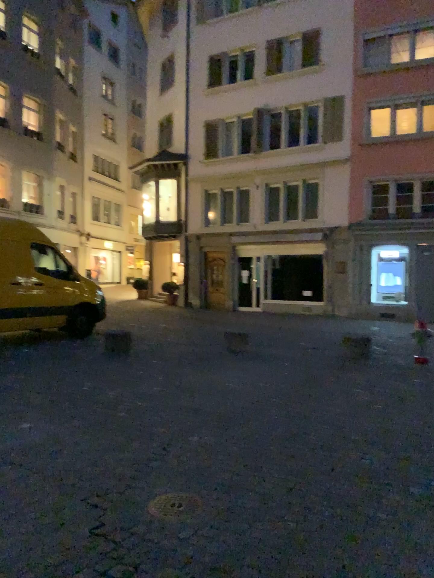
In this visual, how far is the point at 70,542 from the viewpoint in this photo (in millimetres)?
2393

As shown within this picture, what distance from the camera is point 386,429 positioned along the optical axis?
428cm

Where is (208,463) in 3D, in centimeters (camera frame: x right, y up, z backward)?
(-6, -128, -340)

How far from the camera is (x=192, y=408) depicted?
4.83 metres

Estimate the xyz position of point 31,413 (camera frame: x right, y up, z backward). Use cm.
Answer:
(-174, -123, -451)

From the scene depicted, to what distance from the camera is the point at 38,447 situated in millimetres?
3688

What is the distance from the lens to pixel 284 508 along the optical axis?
2748 millimetres

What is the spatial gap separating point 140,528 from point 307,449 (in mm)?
1645

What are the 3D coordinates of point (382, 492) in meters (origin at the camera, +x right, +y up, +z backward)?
(1.03, -1.30, -2.96)

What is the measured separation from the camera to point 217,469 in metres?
3.29

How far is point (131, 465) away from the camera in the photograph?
3338mm

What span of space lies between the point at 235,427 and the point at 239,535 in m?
1.81

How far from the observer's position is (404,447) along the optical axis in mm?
3812

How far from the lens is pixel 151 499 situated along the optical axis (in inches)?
112
